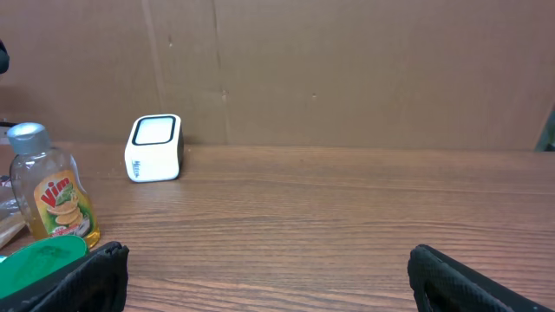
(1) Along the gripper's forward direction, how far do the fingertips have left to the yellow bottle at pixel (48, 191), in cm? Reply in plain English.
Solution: Along the tool axis, the yellow bottle at pixel (48, 191) sits beyond the tool tip by 18.5 cm.
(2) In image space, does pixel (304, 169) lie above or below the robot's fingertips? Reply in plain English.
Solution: In the image, pixel (304, 169) is above the robot's fingertips.
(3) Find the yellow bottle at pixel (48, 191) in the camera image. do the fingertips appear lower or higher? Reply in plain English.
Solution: In the camera image, the fingertips appear lower than the yellow bottle at pixel (48, 191).
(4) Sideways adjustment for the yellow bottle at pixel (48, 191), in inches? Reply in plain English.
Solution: The lateral shift required before the jaws line up with the yellow bottle at pixel (48, 191) is 9.7 in left.
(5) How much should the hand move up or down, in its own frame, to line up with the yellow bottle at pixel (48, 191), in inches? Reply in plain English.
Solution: The TCP, moving up or down in the gripper's own frame to center on the yellow bottle at pixel (48, 191), needs to go 3.6 in down.
